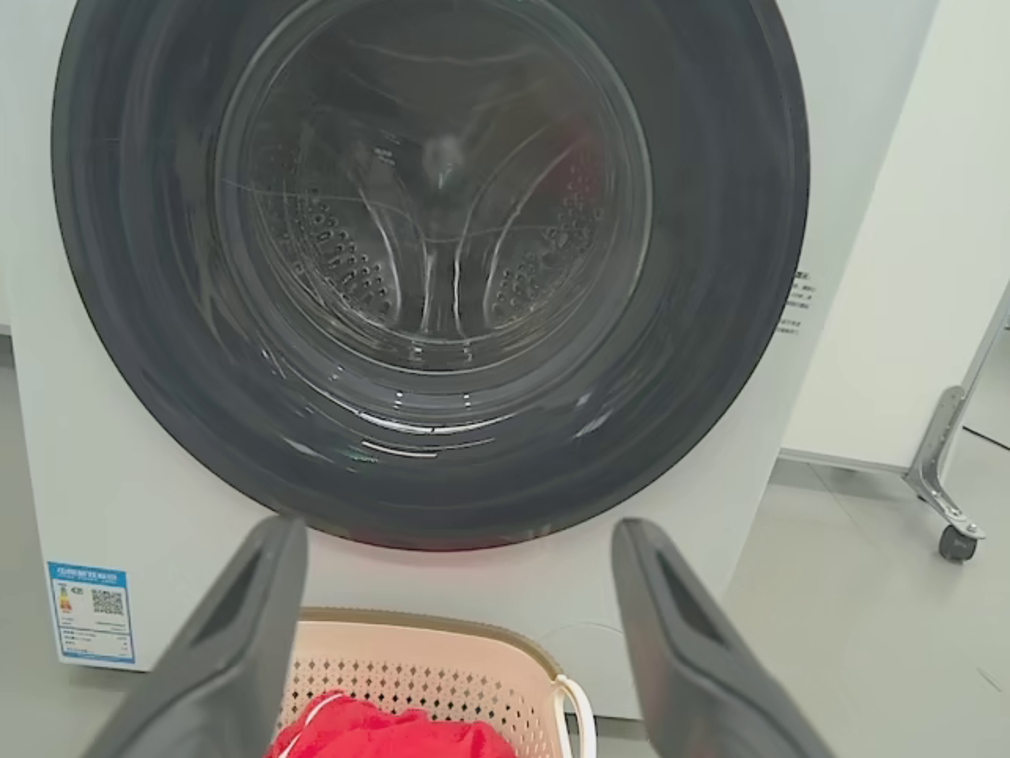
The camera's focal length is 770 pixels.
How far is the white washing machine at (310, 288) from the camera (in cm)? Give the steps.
Physical size ≈ 53.8 cm
Edge pixels: (11, 288), (833, 288)
Size in the image = 833 − 11 = 822 px
Distance from the camera = focal length × physical size / size in the image = 770 × 53.8 / 822 = 50.4 cm
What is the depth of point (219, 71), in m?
0.42
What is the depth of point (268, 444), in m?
0.50
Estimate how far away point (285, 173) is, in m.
0.48
